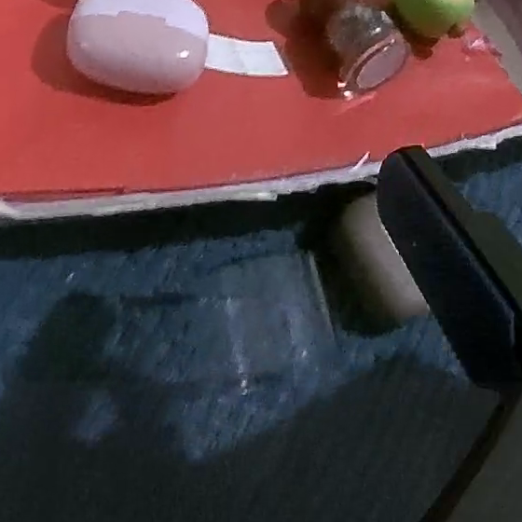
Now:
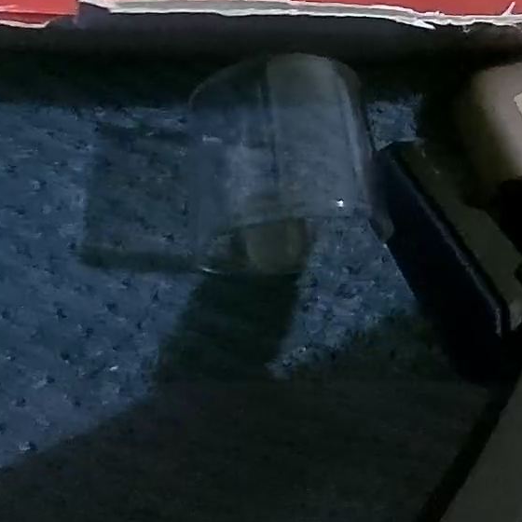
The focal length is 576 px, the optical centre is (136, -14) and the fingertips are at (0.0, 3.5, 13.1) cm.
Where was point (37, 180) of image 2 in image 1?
out of view
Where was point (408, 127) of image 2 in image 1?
[288, 251]
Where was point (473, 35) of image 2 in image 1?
[324, 190]
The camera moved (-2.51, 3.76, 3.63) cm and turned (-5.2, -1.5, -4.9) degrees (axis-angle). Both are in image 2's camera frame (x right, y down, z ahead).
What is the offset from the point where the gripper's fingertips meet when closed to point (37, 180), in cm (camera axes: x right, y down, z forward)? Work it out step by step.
Match in image 1: out of view, so can't triangulate
Estimated depth ≈ 11.7 cm
Right of the camera ≈ -2.1 cm
Down from the camera ≈ 4.2 cm
From the fingertips = (right, down, depth) - fingertips = (-2.1, 4.2, 11.7) - (0.0, 3.5, 13.1) = (-2.1, 0.7, -1.4) cm
Is that point where the fingertips would close? maybe
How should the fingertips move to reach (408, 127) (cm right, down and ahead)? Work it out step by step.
Match in image 1: (288, 251)
Lens distortion: too large to triangulate
Estimated depth ≈ 14.1 cm
Right of the camera ≈ 7.4 cm
Down from the camera ≈ 3.8 cm
From the fingertips = (right, down, depth) - fingertips = (7.4, 3.8, 14.1) - (0.0, 3.5, 13.1) = (7.4, 0.3, 1.0) cm
Is that point where the fingertips would close? no
